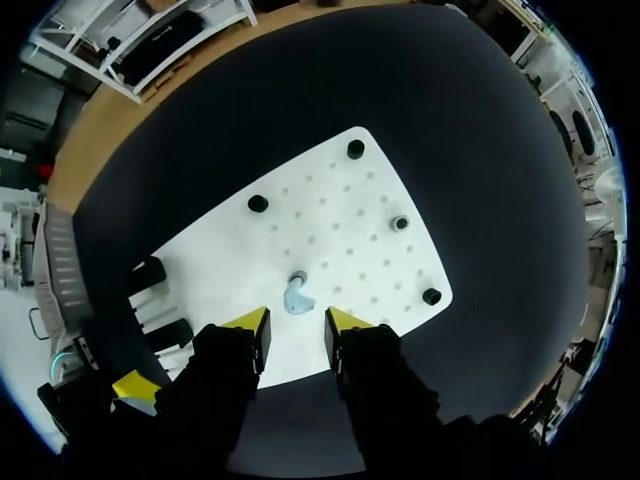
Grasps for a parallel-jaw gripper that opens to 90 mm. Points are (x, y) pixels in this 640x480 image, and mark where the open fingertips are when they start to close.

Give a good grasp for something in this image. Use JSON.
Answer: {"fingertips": [[276, 303], [323, 275]]}

